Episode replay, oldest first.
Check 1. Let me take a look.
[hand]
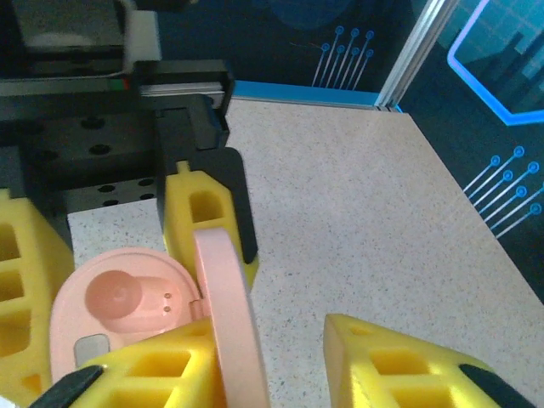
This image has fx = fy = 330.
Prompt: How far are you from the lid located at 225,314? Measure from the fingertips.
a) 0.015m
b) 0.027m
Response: b)

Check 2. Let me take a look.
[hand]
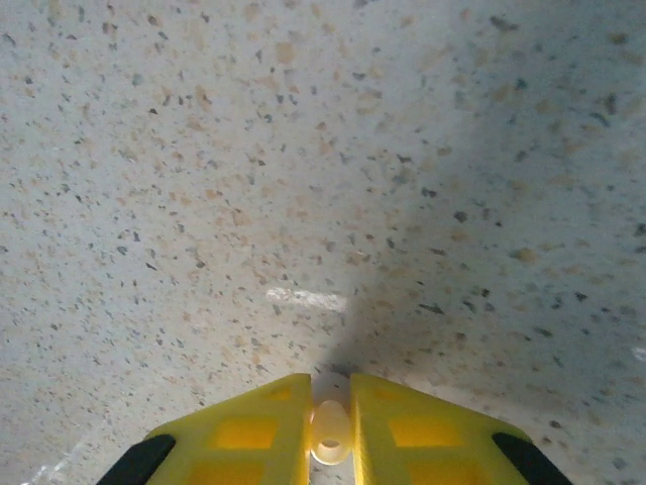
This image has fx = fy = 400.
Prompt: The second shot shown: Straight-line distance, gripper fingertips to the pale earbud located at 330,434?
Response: 0.009m.

